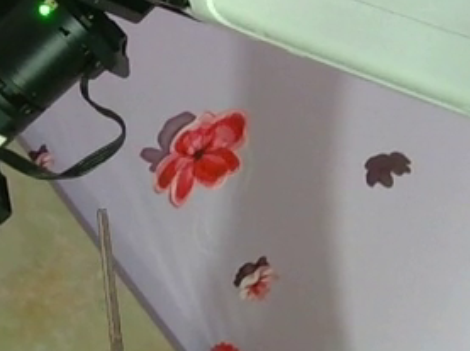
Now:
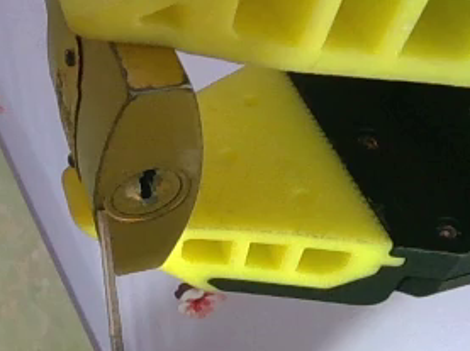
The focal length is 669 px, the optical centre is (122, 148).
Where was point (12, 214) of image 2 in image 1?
[74, 244]
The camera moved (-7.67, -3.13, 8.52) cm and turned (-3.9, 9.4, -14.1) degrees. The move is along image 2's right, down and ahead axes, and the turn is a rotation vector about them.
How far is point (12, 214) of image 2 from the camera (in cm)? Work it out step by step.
In image 1: (74, 244)
Lens distortion: small
Corrected for the turn = (74, 244) rotated by (3.9, -9.4, 14.1) degrees = (-54, 172)
Parallax in x = -54 − 12 = -66 px
Pixels from centre = -54 − 122 = -176 px
Depth = (focal length × move right − pixels from centre × move ahead) / parallax = (669 × (-7.67) − (-176) × 8.52) / (-66) = (-5131.23 − (-1499.52)) / (-66) = -3631.71 / (-66) = 55.0 cm
